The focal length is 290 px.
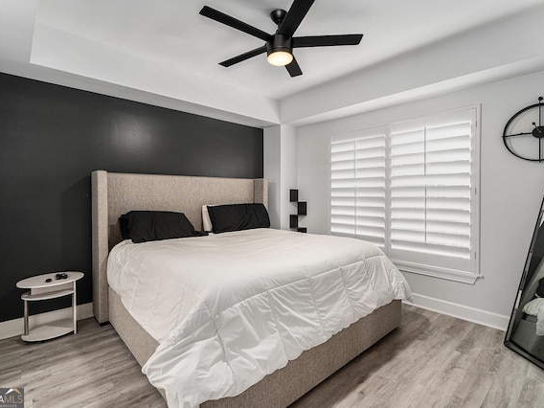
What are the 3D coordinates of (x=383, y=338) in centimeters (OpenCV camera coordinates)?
(99, 120, 259)

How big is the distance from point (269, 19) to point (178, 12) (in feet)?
2.42

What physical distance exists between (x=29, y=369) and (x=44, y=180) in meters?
1.65

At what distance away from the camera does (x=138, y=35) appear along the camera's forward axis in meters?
2.65

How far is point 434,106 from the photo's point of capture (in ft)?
10.6

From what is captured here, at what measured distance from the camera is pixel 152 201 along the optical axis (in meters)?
3.40

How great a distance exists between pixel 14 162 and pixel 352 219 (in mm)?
3773

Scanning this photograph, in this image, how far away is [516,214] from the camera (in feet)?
8.94

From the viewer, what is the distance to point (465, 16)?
7.82ft

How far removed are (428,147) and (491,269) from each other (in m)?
1.38

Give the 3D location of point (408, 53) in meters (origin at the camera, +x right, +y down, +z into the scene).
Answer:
(1.40, -1.55, 2.99)

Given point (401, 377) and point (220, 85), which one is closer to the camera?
point (401, 377)

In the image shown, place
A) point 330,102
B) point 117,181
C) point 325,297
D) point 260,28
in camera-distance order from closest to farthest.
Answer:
point 325,297 < point 260,28 < point 117,181 < point 330,102

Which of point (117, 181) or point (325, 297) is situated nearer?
point (325, 297)

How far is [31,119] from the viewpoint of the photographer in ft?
8.91

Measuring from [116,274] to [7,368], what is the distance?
0.92 meters

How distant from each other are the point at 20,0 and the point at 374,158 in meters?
3.50

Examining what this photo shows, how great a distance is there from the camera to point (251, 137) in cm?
472

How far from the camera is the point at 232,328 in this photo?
1459 mm

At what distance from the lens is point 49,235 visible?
2.82m

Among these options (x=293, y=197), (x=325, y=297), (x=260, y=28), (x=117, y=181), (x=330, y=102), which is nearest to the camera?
(x=325, y=297)

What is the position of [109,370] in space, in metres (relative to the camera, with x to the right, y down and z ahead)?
(-1.18, 1.21, 2.10)

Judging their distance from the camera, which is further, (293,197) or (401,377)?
(293,197)
